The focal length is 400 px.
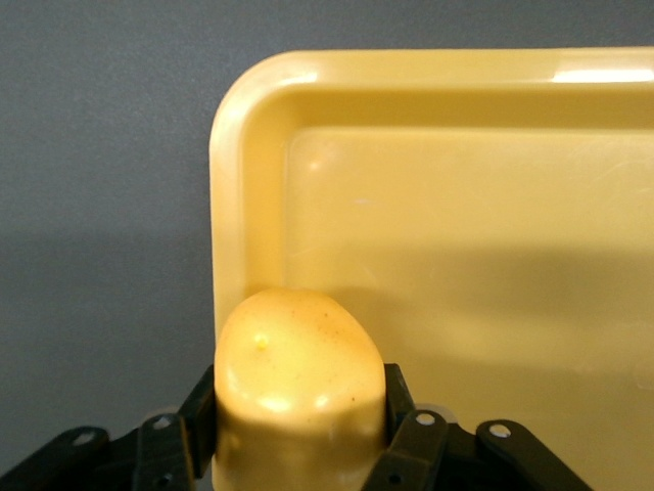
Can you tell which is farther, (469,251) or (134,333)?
(134,333)

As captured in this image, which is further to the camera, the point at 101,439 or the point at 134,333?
the point at 134,333

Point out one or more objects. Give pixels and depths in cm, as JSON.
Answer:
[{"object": "yellow-orange potato", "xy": [298, 393], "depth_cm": 11.8}]

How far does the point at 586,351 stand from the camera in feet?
0.593

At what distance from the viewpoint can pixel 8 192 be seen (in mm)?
201

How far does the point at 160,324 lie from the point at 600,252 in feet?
0.698

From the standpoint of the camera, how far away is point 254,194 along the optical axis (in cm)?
16.5

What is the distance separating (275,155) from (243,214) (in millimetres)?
31

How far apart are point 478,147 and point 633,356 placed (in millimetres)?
119

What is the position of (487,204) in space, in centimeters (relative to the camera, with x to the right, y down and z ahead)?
(7.0, -2.0, 17.5)

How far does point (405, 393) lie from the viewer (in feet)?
0.435

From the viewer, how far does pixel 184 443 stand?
0.100 meters

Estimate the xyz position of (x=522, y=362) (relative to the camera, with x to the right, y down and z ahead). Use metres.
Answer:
(0.090, 0.053, 0.184)

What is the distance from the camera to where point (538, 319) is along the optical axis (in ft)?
0.593

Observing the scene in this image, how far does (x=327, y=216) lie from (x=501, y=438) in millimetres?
113

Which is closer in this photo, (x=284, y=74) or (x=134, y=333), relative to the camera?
(x=284, y=74)

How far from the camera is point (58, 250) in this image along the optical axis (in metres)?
0.203

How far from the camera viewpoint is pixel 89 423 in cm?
21.8
